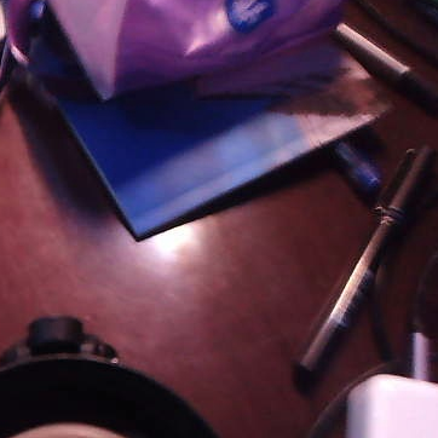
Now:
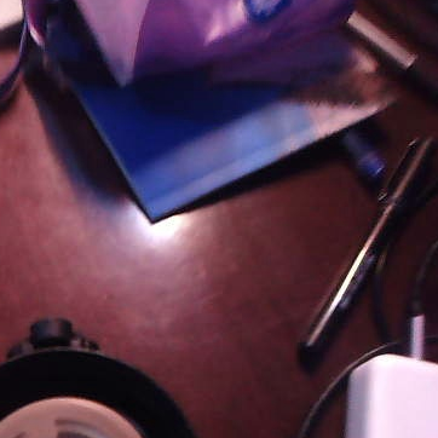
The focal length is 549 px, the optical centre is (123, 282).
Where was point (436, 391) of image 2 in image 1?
out of view
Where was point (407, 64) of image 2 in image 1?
[400, 73]
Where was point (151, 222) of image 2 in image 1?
[137, 239]
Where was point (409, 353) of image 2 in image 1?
[412, 374]
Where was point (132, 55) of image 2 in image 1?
[112, 68]
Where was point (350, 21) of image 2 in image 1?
[339, 30]
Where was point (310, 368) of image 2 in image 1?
[306, 389]
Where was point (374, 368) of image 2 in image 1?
[375, 390]
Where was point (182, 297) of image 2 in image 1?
[169, 316]
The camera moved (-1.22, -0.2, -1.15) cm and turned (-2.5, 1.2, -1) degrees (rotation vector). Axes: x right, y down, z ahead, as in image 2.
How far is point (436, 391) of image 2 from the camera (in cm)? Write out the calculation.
Same point in image 1: out of view, so can't triangulate
Estimated depth ≈ 20.8 cm
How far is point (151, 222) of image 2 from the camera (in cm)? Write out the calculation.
Same point in image 1: (137, 239)
Lens distortion: small
With the camera's turn undone = (137, 239) rotated by (2.5, -1.2, 1) degrees = (126, 215)
Shift in x = 126 - 151 = -25 px
Pixels from centre = 126 - 123 = 3 px
Depth = (focal length * move right - pixels from centre * move ahead) / shift = (549 * (-1.22) - 3 * (-1.15)) / (-25) = (-669.78 - (-3.45)) / (-25) = -666.33 / (-25) = 26.7 cm
